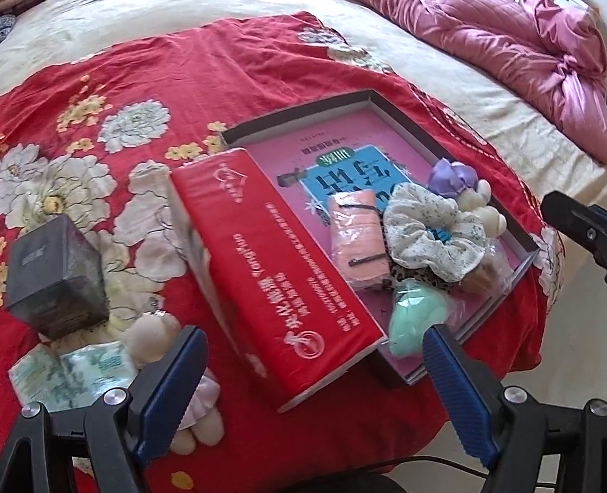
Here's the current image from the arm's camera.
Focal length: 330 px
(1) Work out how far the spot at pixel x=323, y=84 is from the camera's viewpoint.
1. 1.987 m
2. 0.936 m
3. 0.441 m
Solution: 3.
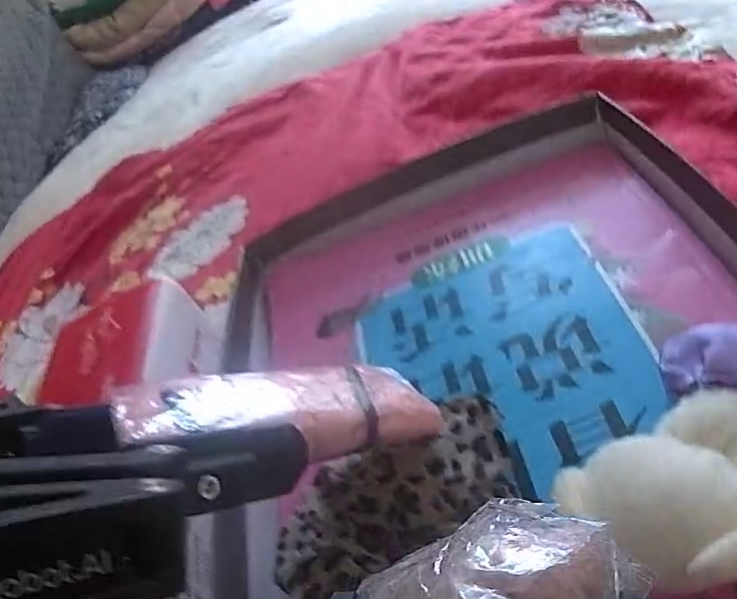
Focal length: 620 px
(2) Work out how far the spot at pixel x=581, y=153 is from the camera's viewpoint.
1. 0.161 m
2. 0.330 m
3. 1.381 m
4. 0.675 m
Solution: 2.
